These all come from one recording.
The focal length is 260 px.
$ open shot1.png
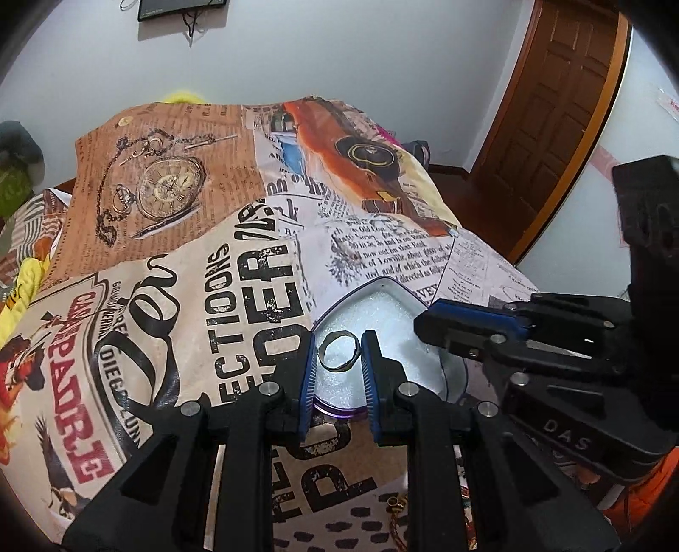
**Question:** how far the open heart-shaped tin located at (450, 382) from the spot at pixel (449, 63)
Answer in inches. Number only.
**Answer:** 70.3

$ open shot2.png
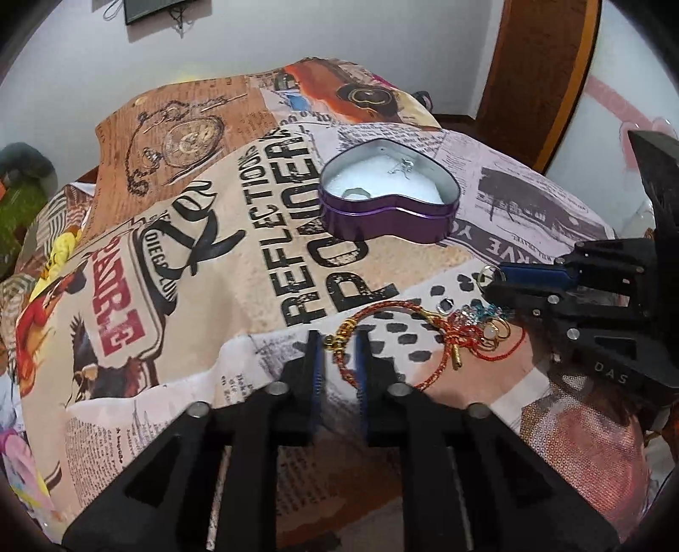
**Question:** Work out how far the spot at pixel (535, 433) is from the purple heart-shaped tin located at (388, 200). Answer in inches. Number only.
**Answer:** 6.0

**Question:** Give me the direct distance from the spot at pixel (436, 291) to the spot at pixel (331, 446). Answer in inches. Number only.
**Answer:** 4.1

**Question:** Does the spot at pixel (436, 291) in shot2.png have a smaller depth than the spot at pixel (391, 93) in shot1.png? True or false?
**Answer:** true

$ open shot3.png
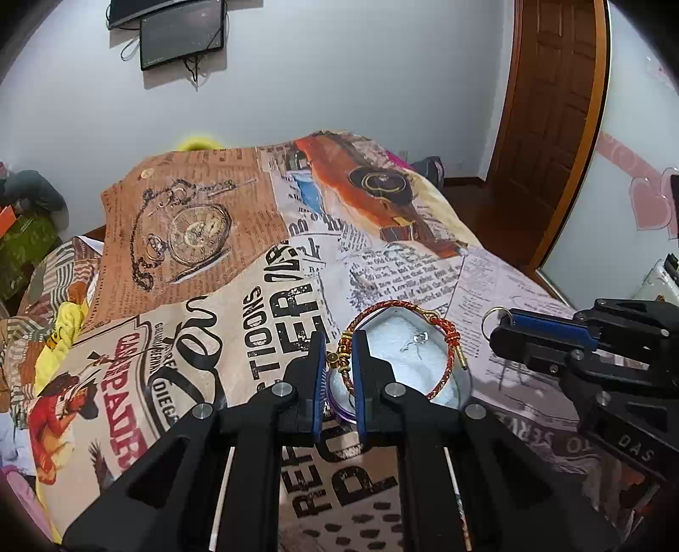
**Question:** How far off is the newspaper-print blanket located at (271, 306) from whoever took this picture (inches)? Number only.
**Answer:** 8.7

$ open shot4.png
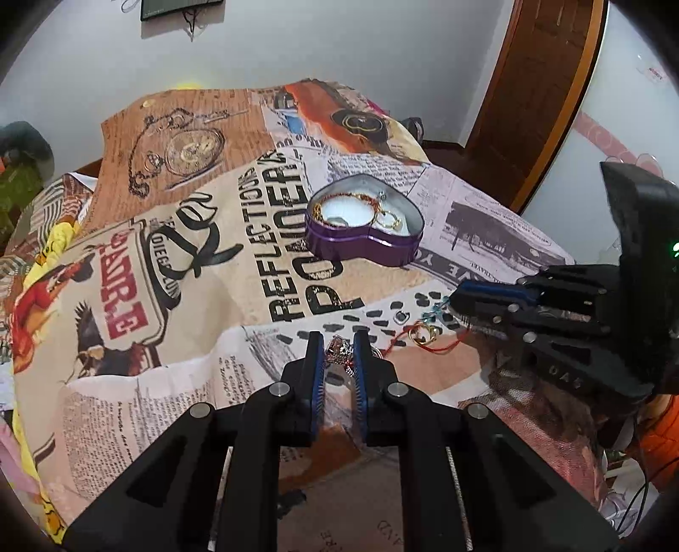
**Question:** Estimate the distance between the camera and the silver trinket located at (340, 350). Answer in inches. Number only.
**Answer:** 6.1

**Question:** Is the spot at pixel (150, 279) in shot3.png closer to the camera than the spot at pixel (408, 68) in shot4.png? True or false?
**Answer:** true

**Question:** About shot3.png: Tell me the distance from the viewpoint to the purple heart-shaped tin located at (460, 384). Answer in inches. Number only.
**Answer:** 6.7

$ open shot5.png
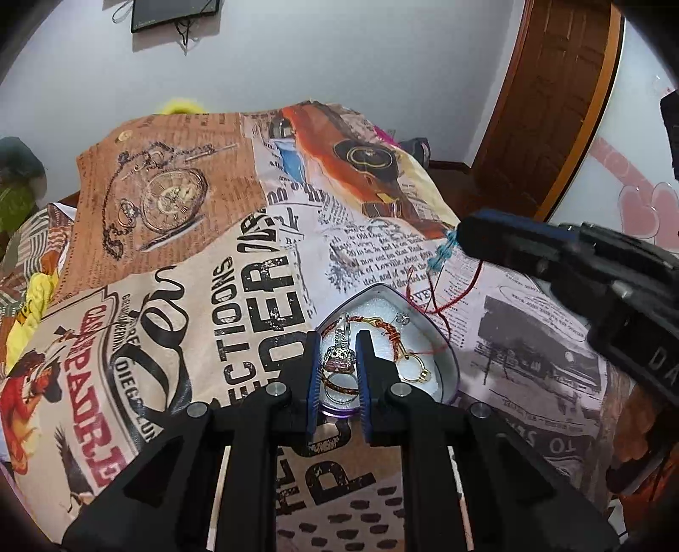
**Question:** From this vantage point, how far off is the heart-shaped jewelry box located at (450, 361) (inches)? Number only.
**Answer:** 6.0

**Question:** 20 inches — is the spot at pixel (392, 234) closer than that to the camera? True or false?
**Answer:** true

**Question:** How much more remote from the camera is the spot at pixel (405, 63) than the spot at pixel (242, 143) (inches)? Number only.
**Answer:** 25.6

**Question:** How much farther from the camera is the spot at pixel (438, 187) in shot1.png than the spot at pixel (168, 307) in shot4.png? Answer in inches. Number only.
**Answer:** 60.7

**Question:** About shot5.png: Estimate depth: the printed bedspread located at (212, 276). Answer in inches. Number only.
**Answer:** 8.2

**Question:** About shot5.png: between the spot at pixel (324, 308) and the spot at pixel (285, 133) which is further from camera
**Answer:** spot at pixel (285, 133)

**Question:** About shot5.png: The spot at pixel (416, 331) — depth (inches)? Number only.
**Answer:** 6.9

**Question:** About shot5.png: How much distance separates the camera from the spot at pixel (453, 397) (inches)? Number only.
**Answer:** 5.3

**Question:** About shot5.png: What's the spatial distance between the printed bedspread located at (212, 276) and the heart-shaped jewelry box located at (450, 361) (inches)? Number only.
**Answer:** 7.8

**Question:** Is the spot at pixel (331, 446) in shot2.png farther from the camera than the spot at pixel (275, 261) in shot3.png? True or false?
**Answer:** false

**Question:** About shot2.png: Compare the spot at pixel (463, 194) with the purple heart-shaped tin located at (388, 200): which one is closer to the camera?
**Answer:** purple heart-shaped tin located at (388, 200)

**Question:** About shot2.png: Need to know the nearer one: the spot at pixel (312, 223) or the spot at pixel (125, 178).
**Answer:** spot at pixel (312, 223)

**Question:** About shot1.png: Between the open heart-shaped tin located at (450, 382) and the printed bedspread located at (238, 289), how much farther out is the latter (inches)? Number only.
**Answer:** 1.4

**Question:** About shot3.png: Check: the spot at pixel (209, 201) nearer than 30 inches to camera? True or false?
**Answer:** true

